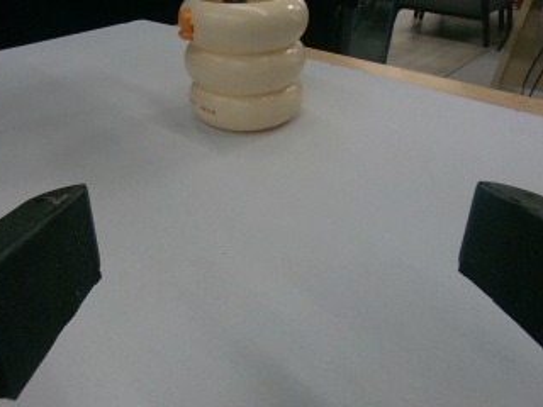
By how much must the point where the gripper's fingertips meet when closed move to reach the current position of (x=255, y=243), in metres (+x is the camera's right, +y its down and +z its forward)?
(-0.012, 0.016, 0.099)

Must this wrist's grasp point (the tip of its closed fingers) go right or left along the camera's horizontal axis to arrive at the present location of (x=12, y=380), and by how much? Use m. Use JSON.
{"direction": "left", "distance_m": 0.046}

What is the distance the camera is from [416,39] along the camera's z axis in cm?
309.6

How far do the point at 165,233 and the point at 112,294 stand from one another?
0.158ft

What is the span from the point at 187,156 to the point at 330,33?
1.484 meters

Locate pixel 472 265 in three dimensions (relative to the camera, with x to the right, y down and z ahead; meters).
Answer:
(0.048, 0.015, 0.090)

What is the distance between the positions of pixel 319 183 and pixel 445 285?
0.103 metres

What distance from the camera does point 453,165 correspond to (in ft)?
0.910

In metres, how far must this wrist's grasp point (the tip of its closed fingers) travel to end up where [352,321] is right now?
0.084

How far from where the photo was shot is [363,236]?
217 millimetres

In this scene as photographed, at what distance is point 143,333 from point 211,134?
18.9 centimetres

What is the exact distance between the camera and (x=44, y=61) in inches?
18.35

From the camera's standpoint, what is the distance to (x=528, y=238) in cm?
7.6

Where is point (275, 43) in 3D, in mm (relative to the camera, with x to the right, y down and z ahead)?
(3, -119, 273)

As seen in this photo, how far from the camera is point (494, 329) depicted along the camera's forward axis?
0.169 m

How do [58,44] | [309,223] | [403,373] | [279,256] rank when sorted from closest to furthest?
[403,373] → [279,256] → [309,223] → [58,44]

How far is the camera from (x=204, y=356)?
157 mm

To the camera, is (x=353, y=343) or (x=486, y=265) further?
(x=353, y=343)

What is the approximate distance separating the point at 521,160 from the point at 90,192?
12.36 inches

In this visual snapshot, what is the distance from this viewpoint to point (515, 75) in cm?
133.4

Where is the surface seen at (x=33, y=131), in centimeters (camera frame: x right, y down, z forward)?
(-21.3, -6.5, 31.7)

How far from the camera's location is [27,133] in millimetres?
313

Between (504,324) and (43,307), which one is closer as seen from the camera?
(43,307)

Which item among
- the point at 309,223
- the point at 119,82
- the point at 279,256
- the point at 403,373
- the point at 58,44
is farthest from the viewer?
the point at 58,44

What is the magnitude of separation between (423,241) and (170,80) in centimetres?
32.7

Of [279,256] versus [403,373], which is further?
[279,256]

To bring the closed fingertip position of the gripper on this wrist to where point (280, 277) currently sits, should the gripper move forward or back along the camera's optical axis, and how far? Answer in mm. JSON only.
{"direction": "forward", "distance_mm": 79}
